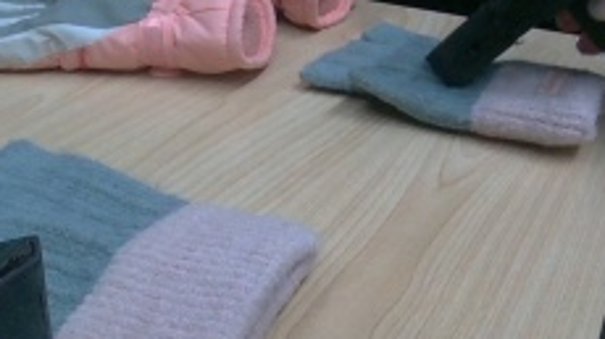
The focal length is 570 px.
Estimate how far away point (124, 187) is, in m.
0.231
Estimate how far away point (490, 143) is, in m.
0.274
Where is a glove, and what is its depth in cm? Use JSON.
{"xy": [527, 103], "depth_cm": 27.1}
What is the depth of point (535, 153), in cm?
26.6
